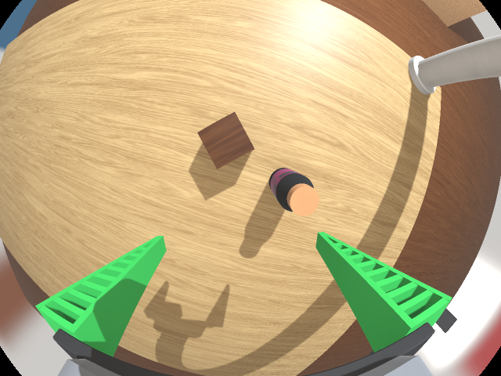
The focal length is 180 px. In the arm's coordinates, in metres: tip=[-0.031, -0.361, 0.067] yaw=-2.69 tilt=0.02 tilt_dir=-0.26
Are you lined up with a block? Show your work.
Block: pixel (225, 140)
Going straight down, the gripper lands at: (242, 190)
Gap right in the image ≈ -0.018 m
Gap up in the image ≈ 0.071 m
Image right, in the arm's axes = (cos(yaw), sin(yaw)) = (cos(-2.69), sin(-2.69)) = (-0.900, -0.436)
Image up, in the arm's axes = (-sin(yaw), cos(yaw)) = (0.436, -0.900)
Move = gap right × image right + gap up × image up = -0.018 × (-0.900, -0.436) + 0.071 × (0.436, -0.900) = (0.047, -0.056) m
Target = tip + move = (-0.031, -0.361) + (0.047, -0.056) = (0.016, -0.417) m
Length of the move = √(0.047² + (-0.056)²) = 0.073 m
Lined up (within 0.02 m)? 0.073 ≥ 0.02, so no
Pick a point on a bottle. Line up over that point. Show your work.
Bottle: pixel (293, 191)
Going straight down, the gripper lands at: (242, 190)
Gap right in the image ≈ 0.050 m
Gap up in the image ≈ 0.020 m
Image right, in the arm's axes = (cos(yaw), sin(yaw)) = (cos(-2.69), sin(-2.69)) = (-0.900, -0.436)
Image up, in the arm's axes = (-sin(yaw), cos(yaw)) = (0.436, -0.900)
Move = gap right × image right + gap up × image up = 0.050 × (-0.900, -0.436) + 0.020 × (0.436, -0.900) = (-0.036, -0.040) m
Target = tip + move = (-0.031, -0.361) + (-0.036, -0.040) = (-0.067, -0.401) m
Length of the move = √((-0.036)² + (-0.040)²) = 0.054 m
Already lined up (within 0.02 m)? 0.054 ≥ 0.02, so no
